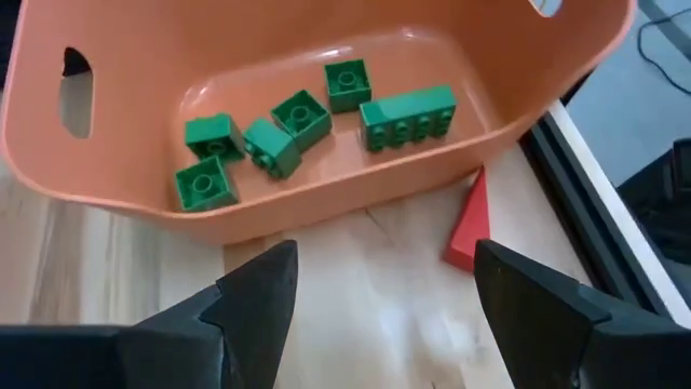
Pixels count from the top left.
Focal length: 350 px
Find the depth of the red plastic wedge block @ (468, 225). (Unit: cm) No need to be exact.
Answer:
20 cm
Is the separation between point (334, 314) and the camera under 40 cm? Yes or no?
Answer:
Yes
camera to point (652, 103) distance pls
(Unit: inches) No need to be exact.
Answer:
50 in
